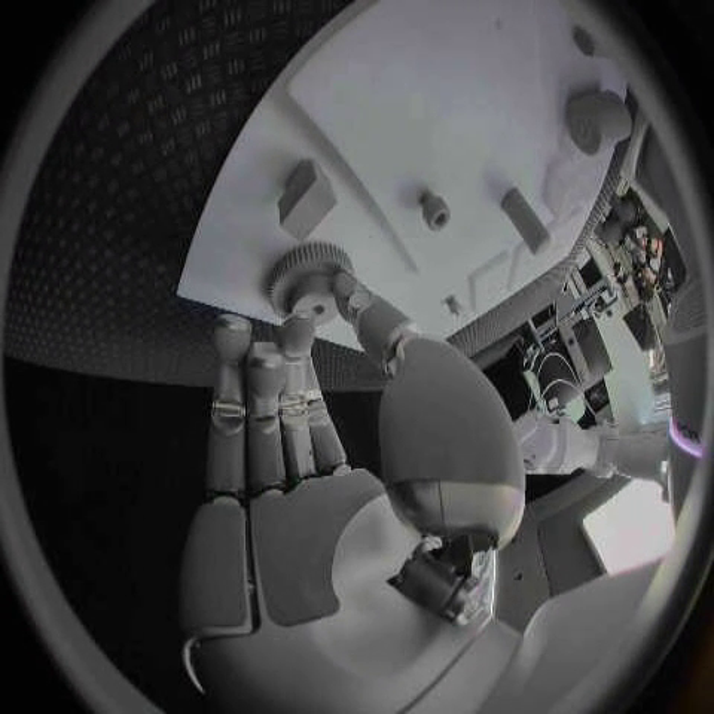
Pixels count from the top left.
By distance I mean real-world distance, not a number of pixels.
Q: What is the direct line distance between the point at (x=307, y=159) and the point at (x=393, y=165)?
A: 3.8 centimetres.
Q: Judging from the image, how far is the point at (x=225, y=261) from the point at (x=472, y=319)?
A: 36.8 centimetres.
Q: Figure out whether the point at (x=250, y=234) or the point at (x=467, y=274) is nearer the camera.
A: The point at (x=250, y=234).
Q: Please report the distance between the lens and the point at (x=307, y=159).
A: 7.1 centimetres.
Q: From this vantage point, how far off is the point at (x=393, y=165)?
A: 7.1 centimetres.
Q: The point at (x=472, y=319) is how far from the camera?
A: 32.2 centimetres.
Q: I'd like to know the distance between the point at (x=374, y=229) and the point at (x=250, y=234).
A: 7.2 centimetres.
